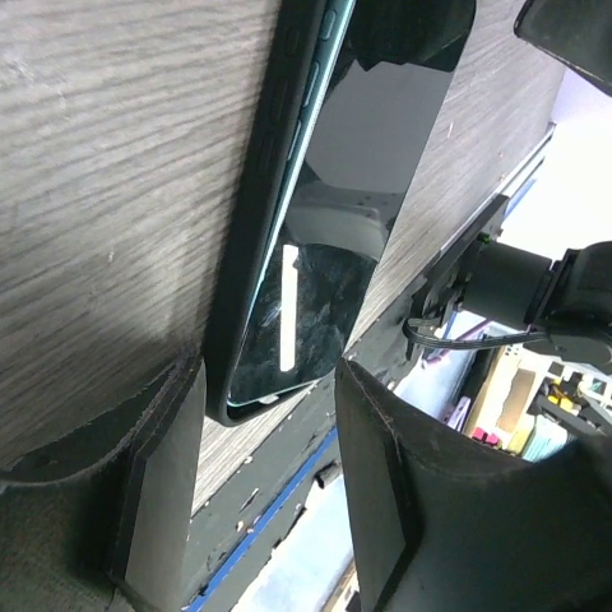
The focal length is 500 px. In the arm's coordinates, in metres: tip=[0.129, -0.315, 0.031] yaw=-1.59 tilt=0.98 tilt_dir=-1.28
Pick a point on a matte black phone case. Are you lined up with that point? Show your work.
Matte black phone case: at (293, 38)
Going straight down, the gripper lands at: (237, 355)
Offset right in the picture ≈ 0.029 m
Offset up in the picture ≈ 0.085 m
Picture right, in the arm's axes = (cos(yaw), sin(yaw)) = (cos(-1.59), sin(-1.59)) = (-0.019, -1.000)
Picture up, in the arm's axes = (-sin(yaw), cos(yaw)) = (1.000, -0.019)
Move = offset right × picture right + offset up × picture up = 0.029 × (-0.019, -1.000) + 0.085 × (1.000, -0.019) = (0.084, -0.031) m
New position = tip + move = (0.129, -0.315) + (0.084, -0.031) = (0.213, -0.346) m
Length of the move = √(0.084² + (-0.031)²) = 0.090 m
Lined up (within 0.02 m)? 0.090 ≥ 0.02, so no
